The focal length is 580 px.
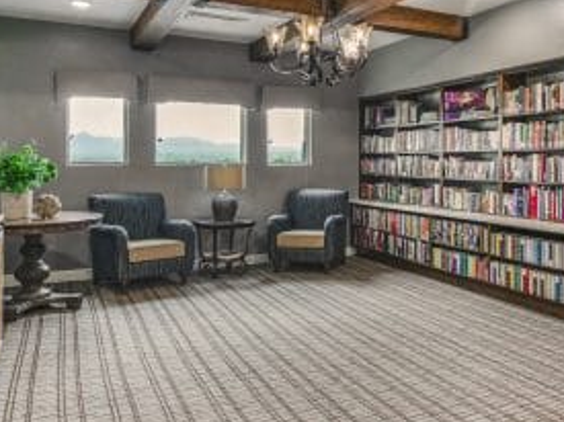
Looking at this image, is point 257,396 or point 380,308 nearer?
point 257,396

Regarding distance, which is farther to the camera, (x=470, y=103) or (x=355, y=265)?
(x=355, y=265)

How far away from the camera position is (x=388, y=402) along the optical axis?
2951mm

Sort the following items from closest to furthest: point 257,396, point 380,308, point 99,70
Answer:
1. point 257,396
2. point 380,308
3. point 99,70

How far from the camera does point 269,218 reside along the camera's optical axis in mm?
6836

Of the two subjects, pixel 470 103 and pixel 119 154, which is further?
pixel 119 154

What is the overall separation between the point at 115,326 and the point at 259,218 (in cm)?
274

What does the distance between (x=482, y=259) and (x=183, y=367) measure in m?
2.93

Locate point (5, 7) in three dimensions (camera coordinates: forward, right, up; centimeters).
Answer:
(562, -247, 191)

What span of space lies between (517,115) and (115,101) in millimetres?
4251

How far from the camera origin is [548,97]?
4480 millimetres

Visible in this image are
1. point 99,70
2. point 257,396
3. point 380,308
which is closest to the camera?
point 257,396

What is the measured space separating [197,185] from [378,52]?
2702 millimetres

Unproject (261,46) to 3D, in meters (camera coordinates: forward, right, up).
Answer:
(6.43, -0.19, 1.88)

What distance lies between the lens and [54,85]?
6.17 metres

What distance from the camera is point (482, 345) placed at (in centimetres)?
375

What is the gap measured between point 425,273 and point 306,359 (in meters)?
2.80

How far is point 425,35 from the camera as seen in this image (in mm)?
5318

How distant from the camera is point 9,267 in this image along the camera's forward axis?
243 inches

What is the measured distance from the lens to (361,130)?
7468 mm

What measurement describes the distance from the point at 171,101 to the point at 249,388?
4094 millimetres

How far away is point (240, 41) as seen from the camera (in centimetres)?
675

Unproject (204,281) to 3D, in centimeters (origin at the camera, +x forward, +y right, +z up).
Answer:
(603, -71, -67)
